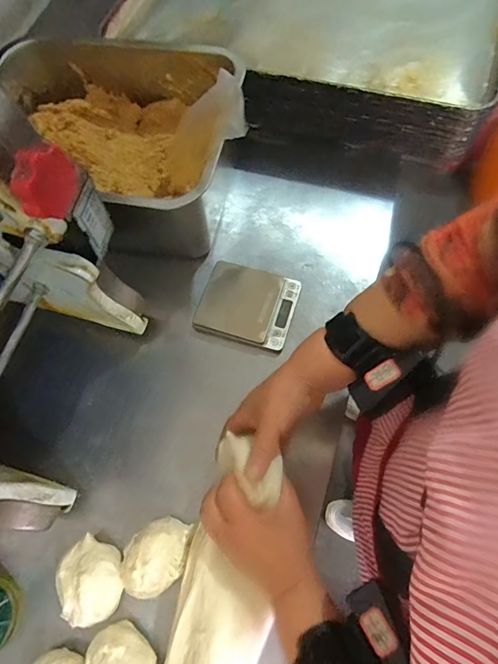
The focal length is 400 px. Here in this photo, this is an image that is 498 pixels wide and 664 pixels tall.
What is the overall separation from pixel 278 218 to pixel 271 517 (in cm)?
42.8

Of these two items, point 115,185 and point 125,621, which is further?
point 115,185

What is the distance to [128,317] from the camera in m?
0.49

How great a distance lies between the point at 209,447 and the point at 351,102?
50.7 cm

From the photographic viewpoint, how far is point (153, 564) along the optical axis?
1.347 ft

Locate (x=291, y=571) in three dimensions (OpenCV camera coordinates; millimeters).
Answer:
(37, 211, 348)

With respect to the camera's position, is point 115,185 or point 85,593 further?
point 115,185

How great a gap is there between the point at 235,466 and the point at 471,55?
0.67m

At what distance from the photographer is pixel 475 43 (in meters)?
0.59

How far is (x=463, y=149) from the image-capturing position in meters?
0.57

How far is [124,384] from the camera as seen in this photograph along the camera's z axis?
0.51 m

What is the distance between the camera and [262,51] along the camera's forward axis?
24.89 inches

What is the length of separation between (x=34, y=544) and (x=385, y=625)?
393 millimetres

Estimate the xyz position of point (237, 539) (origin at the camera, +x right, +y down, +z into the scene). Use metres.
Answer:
(-0.010, 0.192, 0.367)

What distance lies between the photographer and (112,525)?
0.47 metres

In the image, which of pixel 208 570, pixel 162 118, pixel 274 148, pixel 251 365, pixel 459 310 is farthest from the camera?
pixel 274 148

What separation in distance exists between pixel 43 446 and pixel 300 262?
417mm

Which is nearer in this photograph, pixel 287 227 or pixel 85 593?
pixel 85 593

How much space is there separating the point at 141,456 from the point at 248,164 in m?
0.47

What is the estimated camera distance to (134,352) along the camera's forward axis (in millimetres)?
532

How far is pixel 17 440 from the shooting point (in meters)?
0.49

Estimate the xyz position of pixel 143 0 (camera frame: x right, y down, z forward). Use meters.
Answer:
(-0.175, -0.548, 0.654)

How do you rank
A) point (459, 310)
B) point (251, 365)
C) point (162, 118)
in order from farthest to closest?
point (162, 118), point (251, 365), point (459, 310)
